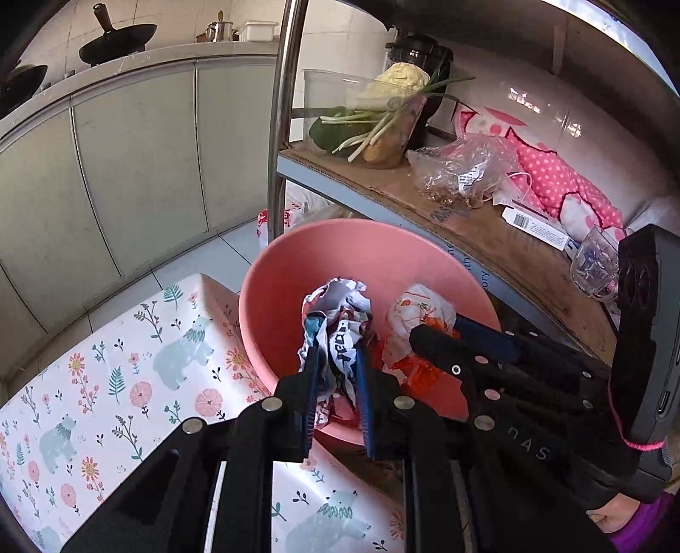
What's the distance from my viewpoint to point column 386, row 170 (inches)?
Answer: 15.6 inches
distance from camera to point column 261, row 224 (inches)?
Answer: 33.6 inches
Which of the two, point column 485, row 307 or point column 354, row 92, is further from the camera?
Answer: Point column 354, row 92
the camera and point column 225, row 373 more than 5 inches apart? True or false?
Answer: True
